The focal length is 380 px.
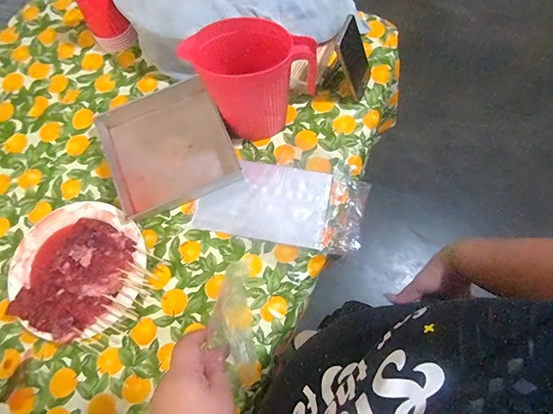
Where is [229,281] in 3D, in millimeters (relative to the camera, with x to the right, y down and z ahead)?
(-87, 137, 699)

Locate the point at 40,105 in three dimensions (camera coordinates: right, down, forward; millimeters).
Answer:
(-511, -220, 837)

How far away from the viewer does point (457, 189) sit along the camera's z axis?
55.45 inches

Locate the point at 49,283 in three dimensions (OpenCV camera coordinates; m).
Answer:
(-0.400, 0.136, 0.679)

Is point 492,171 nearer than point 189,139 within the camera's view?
No

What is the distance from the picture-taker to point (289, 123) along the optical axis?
0.79 m

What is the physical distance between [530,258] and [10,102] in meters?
1.01

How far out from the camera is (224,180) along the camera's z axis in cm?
75.9

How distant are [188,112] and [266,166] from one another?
20.7cm

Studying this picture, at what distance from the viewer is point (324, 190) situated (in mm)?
742

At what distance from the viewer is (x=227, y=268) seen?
708 mm

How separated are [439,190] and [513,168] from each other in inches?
9.93

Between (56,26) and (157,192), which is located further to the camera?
(56,26)

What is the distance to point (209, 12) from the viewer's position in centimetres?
71.6

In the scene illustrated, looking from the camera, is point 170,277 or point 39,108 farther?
point 39,108

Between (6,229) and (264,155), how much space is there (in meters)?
0.52

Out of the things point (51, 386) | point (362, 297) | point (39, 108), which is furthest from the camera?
point (362, 297)

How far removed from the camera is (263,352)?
26.17 inches

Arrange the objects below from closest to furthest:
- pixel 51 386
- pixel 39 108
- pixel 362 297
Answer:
pixel 51 386, pixel 39 108, pixel 362 297

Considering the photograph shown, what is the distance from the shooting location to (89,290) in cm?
66.5

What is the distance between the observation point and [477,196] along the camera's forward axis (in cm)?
139.7

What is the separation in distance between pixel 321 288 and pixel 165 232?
2.331 feet

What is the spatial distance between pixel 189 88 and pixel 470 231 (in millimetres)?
1142
